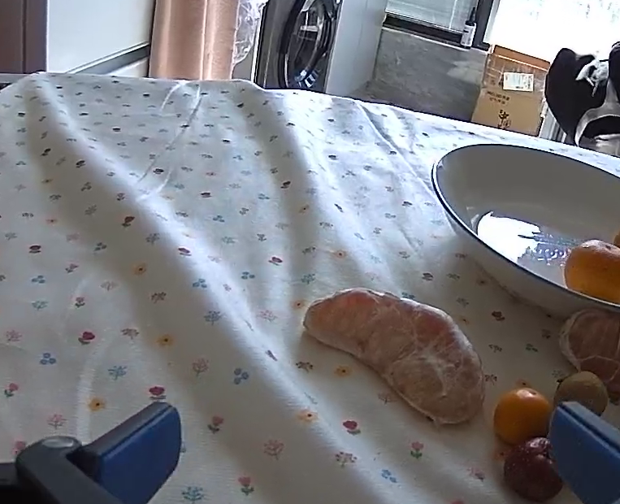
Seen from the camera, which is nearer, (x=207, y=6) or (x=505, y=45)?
(x=207, y=6)

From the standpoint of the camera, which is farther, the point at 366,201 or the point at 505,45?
the point at 505,45

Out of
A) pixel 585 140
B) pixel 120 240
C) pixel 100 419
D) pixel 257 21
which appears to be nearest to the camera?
pixel 100 419

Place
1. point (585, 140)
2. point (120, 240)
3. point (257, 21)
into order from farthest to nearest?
1. point (257, 21)
2. point (585, 140)
3. point (120, 240)

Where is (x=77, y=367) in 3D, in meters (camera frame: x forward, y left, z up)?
(0.249, 0.103, -0.049)

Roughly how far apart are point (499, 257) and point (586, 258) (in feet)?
0.20

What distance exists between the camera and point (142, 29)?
1.19 metres

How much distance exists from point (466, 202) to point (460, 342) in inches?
6.03

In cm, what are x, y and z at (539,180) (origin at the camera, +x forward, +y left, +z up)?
(43.8, -17.5, 5.5)

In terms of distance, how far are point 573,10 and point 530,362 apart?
2.82m

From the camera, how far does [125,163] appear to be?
16.14 inches

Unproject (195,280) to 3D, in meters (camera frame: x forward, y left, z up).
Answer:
(0.293, 0.056, -0.014)

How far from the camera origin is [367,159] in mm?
473

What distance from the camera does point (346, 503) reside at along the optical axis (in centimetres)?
20.6

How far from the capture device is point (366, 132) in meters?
0.53

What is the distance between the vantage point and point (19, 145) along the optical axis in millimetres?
412

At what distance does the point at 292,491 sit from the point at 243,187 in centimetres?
23.7

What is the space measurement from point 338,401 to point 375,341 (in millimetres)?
36

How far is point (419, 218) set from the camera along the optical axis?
40.5 centimetres

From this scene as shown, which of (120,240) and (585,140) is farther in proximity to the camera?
(585,140)

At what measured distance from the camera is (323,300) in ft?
0.96

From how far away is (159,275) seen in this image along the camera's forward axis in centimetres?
29.9

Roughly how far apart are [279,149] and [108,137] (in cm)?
13.4
